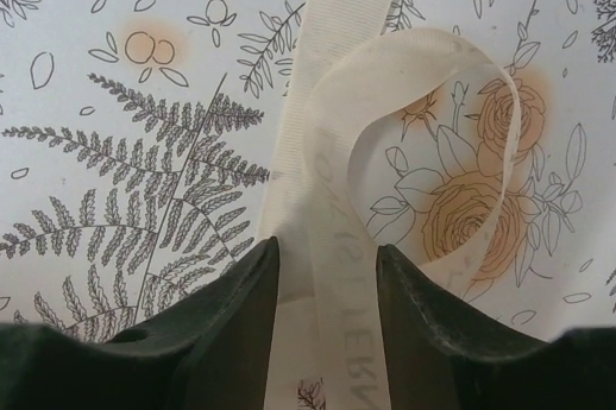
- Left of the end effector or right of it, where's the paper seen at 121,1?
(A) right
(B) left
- B
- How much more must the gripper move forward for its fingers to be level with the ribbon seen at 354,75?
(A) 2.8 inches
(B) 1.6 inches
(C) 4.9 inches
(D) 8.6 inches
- B
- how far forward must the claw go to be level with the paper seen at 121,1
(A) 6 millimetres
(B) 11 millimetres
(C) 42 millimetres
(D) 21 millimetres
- C
